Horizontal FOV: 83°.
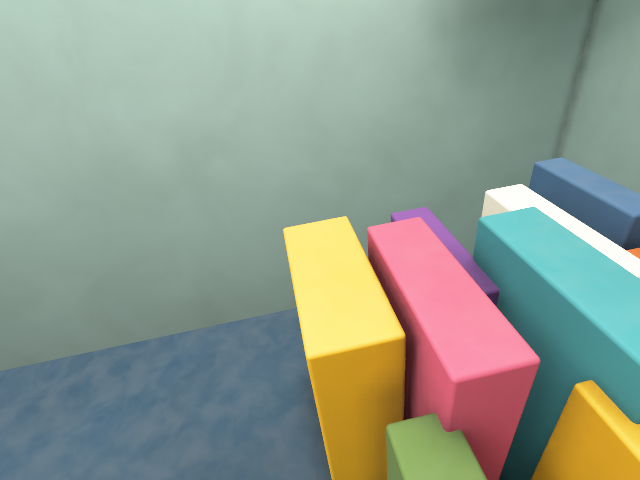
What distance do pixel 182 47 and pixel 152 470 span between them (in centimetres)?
109.5

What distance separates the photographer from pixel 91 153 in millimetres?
1212

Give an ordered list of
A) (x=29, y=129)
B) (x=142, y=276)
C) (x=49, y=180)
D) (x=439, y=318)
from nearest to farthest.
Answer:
(x=439, y=318) → (x=29, y=129) → (x=49, y=180) → (x=142, y=276)

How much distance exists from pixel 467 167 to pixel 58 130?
1490mm

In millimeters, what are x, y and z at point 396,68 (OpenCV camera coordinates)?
(262, -588, 1239)

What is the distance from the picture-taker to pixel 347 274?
391mm

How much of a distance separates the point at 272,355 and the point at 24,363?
159.8 cm

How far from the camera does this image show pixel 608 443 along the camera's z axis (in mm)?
264

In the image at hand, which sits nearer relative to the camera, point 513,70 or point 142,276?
point 513,70

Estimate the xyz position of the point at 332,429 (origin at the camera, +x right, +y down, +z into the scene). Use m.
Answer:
(0.013, 0.196, 0.374)

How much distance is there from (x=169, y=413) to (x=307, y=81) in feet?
3.413

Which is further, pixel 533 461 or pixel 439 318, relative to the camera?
pixel 533 461

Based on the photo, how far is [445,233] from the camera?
49.3cm

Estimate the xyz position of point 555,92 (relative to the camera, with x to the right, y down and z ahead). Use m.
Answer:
(0.906, -0.567, 1.391)

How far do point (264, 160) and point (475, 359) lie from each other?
3.844 feet

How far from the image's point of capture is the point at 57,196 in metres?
1.267

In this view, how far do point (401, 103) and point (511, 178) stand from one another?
25.15 inches

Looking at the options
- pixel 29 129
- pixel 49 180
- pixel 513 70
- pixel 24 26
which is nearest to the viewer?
pixel 24 26

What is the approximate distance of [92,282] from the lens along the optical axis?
1477 mm

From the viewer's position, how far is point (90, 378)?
2.307ft

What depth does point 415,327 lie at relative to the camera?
321 millimetres

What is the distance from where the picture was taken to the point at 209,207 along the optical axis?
1.391 meters

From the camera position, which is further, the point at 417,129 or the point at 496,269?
the point at 417,129
